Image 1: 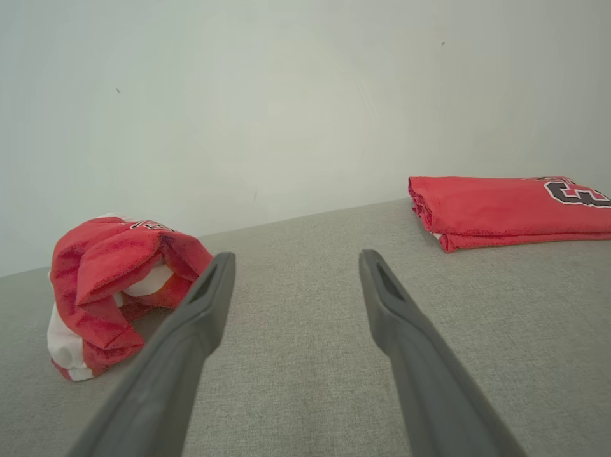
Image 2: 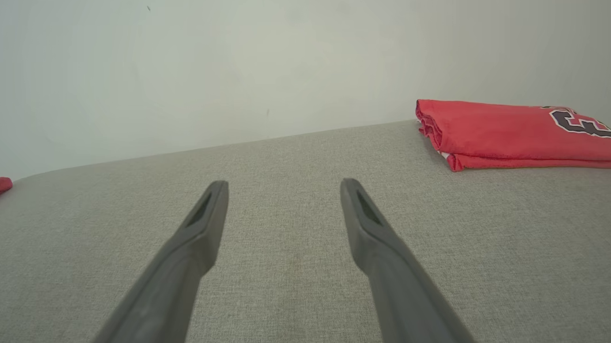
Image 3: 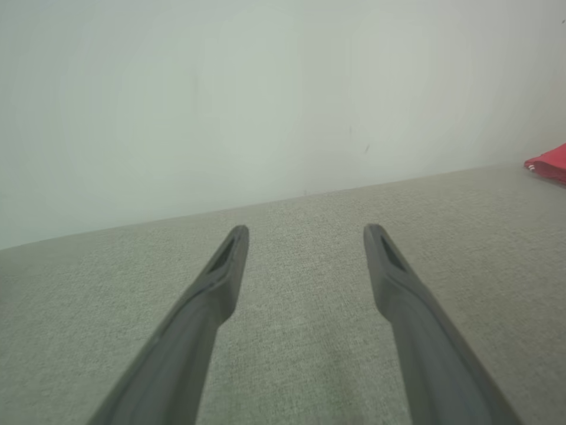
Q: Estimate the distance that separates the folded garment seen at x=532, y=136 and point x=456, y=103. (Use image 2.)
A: Best guess: 4.4 inches.
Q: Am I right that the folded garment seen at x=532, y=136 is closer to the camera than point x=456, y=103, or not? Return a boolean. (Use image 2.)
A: True
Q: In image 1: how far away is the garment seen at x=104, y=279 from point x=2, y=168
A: They're about 25.4 inches apart.
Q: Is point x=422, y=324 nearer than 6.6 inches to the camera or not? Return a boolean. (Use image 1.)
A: True
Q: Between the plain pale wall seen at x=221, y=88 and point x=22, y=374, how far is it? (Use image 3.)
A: ~15.0 inches
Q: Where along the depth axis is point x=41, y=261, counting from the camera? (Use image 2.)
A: Around 10.9 inches.
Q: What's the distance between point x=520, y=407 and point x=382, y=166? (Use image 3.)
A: Around 17.7 inches.
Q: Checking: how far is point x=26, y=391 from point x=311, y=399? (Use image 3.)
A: Around 6.2 inches.
